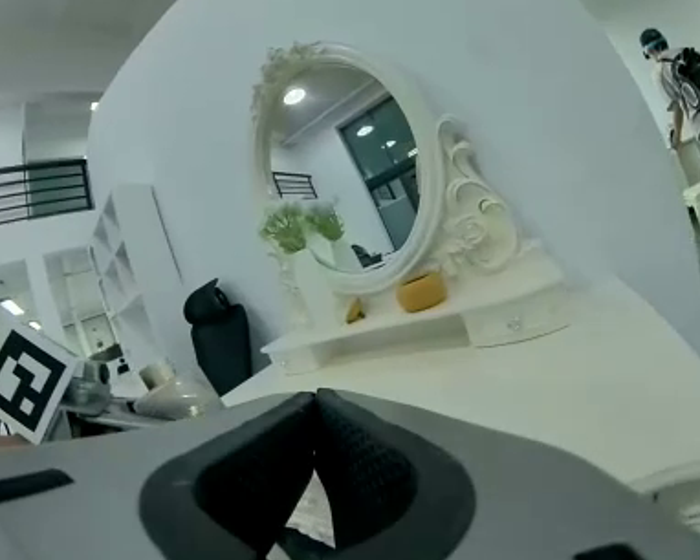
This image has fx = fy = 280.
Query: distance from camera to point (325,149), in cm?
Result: 72.2 cm
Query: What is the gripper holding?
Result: Nothing can be seen in the gripper; its tips are together and look empty.
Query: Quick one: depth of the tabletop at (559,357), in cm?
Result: 33.3 cm
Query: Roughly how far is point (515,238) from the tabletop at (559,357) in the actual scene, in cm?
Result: 23.7 cm
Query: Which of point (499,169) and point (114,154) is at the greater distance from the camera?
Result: point (114,154)
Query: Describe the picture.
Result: A gripper faces a white dressing table with an ornate oval mirror, pale green flowers and a yellow-orange object on its shelf, while a person with a backpack stands off to the right.
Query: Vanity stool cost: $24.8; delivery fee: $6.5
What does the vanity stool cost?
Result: $24.8
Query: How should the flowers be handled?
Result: Grip them gently and low down, so the blooms aren't crushed and the mirror isn't knocked.
